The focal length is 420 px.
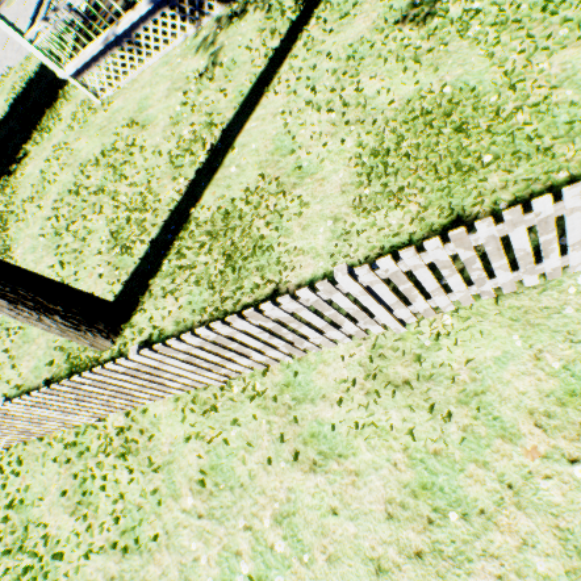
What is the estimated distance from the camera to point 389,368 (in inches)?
171

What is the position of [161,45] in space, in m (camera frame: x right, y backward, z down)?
(-3.22, -11.38, -6.23)

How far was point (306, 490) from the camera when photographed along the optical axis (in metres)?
4.32

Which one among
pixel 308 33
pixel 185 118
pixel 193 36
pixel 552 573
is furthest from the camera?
pixel 193 36

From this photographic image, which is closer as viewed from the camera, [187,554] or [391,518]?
[391,518]

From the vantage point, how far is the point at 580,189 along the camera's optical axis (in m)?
2.62

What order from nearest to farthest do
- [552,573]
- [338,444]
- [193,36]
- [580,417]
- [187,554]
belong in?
[552,573]
[580,417]
[338,444]
[187,554]
[193,36]

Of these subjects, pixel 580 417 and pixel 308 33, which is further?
pixel 308 33

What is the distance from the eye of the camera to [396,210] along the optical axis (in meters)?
5.14

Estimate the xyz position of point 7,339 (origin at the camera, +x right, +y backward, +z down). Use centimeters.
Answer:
(-609, -982, 110)

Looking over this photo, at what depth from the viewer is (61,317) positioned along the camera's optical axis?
673 cm

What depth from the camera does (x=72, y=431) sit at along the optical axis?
7.07 meters

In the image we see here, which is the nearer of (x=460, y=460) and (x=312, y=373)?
(x=460, y=460)

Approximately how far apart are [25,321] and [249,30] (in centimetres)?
731

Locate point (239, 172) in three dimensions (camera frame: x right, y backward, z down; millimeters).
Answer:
(-821, -7409, -1997)

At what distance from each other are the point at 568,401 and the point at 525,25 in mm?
4700

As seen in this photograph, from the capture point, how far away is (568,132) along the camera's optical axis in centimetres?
423

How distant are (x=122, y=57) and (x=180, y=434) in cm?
1215

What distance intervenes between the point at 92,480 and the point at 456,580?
16.9ft

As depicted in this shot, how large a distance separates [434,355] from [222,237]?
4070mm

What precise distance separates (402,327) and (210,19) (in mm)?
10039

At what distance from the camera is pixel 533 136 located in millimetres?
4473

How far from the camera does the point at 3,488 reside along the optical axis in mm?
7447
